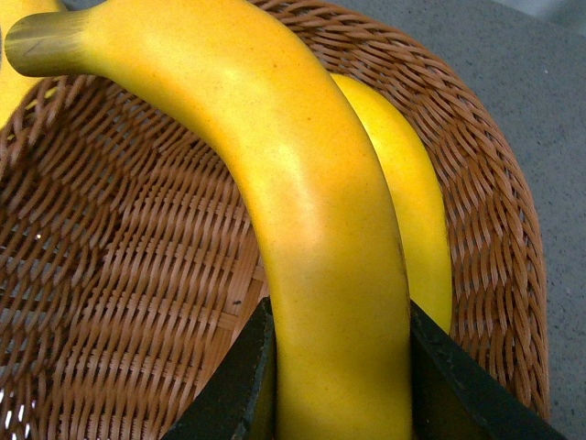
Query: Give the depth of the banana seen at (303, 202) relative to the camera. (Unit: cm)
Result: 7.4 cm
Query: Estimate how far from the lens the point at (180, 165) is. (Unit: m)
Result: 0.227 m
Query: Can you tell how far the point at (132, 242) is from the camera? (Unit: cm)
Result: 20.5 cm
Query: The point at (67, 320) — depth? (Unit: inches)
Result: 7.2 in
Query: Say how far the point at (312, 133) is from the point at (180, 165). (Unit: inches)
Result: 6.7 in
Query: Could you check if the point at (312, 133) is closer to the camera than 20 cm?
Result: yes
